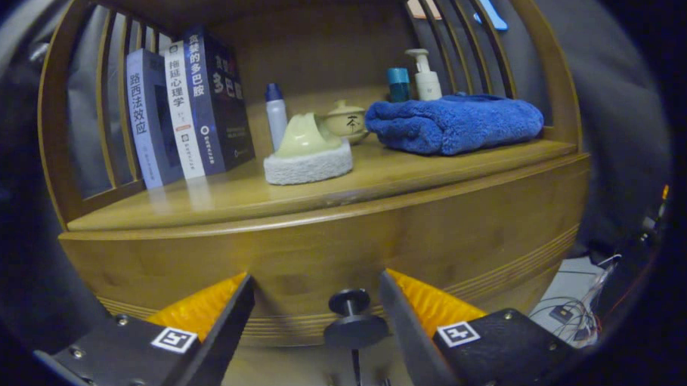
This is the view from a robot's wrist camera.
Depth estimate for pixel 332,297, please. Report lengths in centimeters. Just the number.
14.5
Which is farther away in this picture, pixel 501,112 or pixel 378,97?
pixel 378,97
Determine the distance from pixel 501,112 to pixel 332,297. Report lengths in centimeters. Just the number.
23.2
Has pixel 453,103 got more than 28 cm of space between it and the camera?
No.
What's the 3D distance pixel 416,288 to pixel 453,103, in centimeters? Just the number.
18.1
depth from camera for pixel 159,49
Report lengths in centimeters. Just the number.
31.0
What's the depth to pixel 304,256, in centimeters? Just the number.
13.9
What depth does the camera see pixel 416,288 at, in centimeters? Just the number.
12.0
